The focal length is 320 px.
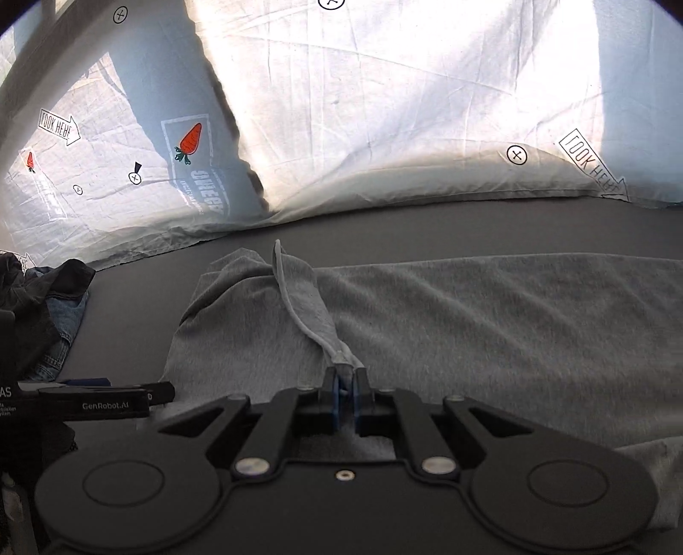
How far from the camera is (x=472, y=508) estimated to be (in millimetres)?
43

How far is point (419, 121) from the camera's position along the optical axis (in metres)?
0.344

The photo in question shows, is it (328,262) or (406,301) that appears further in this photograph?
(328,262)

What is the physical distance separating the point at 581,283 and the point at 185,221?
0.591 meters

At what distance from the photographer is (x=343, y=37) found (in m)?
0.264

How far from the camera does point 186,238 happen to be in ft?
1.650

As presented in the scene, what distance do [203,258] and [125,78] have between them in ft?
1.040

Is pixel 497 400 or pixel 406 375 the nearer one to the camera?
pixel 497 400

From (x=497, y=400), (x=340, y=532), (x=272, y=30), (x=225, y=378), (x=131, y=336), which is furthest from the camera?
(x=131, y=336)

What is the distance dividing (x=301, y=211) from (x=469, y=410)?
1.319ft

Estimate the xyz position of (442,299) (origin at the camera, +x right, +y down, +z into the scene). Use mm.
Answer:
(82, 3, 267)

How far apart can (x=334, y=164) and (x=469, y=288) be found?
240mm

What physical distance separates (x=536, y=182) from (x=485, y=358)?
0.943ft

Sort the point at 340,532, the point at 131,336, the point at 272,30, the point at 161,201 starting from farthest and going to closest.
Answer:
the point at 161,201
the point at 131,336
the point at 272,30
the point at 340,532

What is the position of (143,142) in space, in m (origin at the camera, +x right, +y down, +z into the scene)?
(-0.315, -0.237, 0.375)

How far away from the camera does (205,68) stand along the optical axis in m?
0.294

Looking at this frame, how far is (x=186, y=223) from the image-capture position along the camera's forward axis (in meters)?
0.507

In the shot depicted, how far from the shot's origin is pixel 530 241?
0.310m

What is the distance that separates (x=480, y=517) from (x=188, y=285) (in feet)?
1.467

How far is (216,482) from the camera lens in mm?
49

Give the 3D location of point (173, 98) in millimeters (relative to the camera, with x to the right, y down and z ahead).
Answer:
(-237, -268, 322)

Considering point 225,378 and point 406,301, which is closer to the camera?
point 225,378

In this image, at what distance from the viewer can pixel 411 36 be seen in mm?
256
